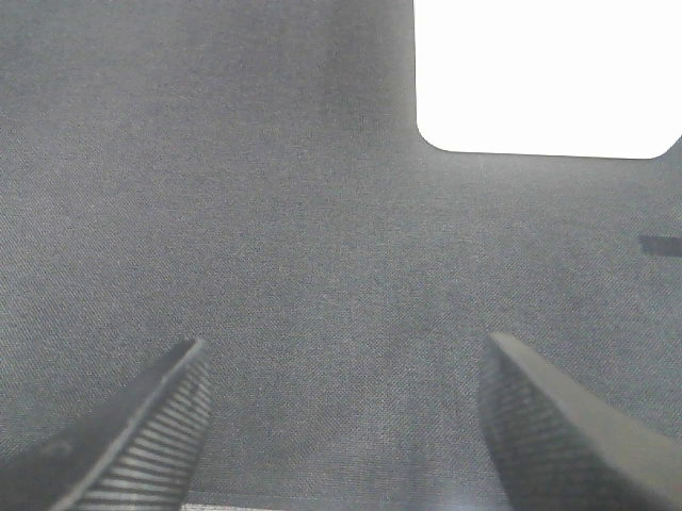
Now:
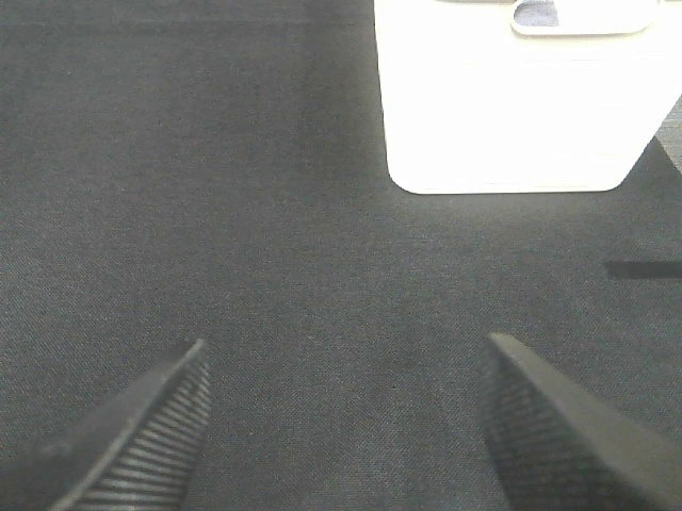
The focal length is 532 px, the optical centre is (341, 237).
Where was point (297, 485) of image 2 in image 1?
[304, 444]
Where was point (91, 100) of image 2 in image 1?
[107, 28]
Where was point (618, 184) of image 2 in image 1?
[662, 153]
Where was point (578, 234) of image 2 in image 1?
[614, 204]
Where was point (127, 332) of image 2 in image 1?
[139, 278]
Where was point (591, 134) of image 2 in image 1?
[643, 97]
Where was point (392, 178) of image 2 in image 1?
[420, 132]
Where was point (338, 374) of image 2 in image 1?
[351, 335]
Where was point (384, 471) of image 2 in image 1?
[391, 436]
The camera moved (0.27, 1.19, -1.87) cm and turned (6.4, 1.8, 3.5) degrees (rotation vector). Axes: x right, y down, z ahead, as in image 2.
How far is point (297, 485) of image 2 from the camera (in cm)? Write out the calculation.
Match in image 1: (304, 444)
Lens distortion: small
Corrected for the turn = (304, 444) rotated by (-6.4, -1.8, -3.5) degrees = (300, 519)
Shift in y = 519 − 485 = 34 px
Pixels from centre = 519 − 237 = 282 px
Depth = (focal length × move down − pixels from centre × move ahead) ÷ shift = (532 × 1.19 − 282 × (-1.87)) ÷ 34 = (633.08 − (-527.34)) ÷ 34 = 1160.42 ÷ 34 = 34.1 cm
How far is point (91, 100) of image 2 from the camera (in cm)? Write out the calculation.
Match in image 1: (107, 28)
Lens distortion: small
Corrected for the turn = (107, 28) rotated by (-6.4, -1.8, -3.5) degrees = (85, 106)
Shift in x = 85 − 91 = -6 px, too small to triangulate
Depth by eye ≈ 58.6 cm
